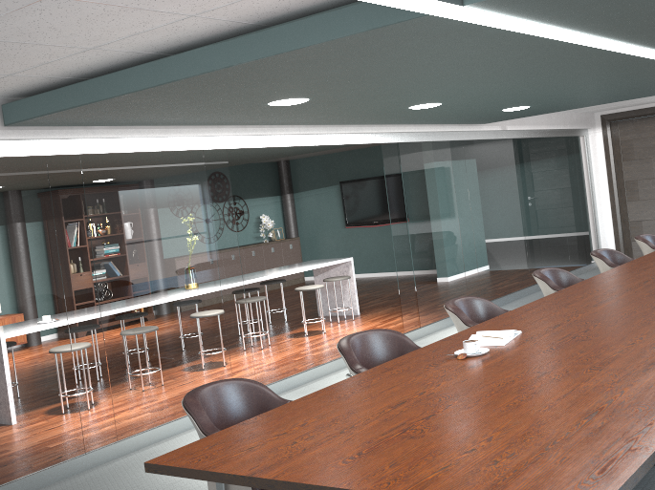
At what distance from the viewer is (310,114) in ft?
19.6

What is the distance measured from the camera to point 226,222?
244 inches

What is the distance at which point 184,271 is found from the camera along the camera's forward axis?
5.83 metres

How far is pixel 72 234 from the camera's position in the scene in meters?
5.16

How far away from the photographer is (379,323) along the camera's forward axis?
368 inches

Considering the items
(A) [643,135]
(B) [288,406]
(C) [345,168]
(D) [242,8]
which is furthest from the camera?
(C) [345,168]

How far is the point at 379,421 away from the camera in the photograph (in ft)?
8.75

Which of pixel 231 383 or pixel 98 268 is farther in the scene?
pixel 98 268

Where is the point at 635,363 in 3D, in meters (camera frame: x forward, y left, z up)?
(2.98, -1.09, -0.42)

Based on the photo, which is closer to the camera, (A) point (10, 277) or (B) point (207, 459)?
(B) point (207, 459)

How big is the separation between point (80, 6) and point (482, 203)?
6817 mm

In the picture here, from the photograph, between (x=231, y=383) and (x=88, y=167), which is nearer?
(x=231, y=383)

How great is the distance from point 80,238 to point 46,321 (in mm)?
545

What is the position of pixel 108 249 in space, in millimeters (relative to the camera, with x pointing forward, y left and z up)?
(5356, 1364, -28)

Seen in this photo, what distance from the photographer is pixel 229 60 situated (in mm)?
3639

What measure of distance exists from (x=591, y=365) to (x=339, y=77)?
2.04 m

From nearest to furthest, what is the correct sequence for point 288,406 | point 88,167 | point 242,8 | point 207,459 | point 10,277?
point 207,459, point 288,406, point 242,8, point 10,277, point 88,167

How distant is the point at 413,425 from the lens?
8.44 feet

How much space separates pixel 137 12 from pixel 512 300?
7.23 meters

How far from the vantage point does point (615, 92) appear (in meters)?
7.12

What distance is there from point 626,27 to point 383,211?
1048 cm

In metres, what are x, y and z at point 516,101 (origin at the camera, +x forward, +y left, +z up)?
(6.92, -1.56, 1.18)

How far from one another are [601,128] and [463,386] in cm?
979
